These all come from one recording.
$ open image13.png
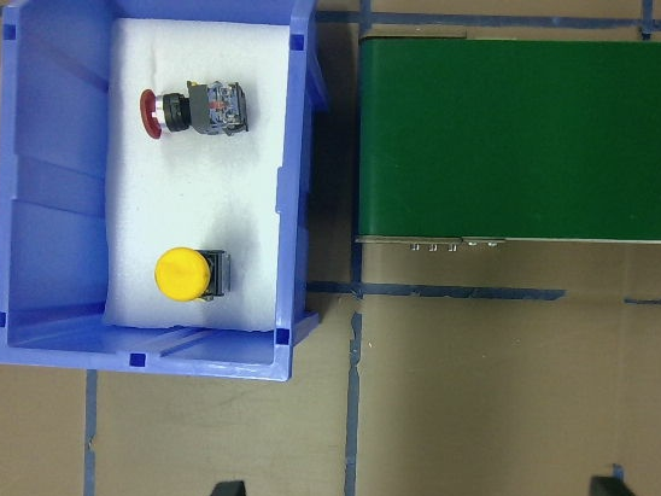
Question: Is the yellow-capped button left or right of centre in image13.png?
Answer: left

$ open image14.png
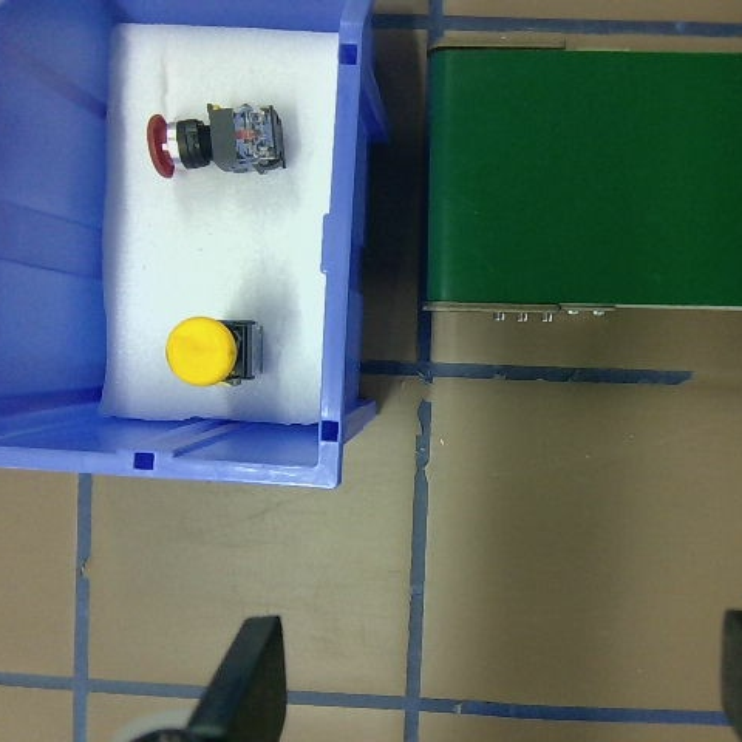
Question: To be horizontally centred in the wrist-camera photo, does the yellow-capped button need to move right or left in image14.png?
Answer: right

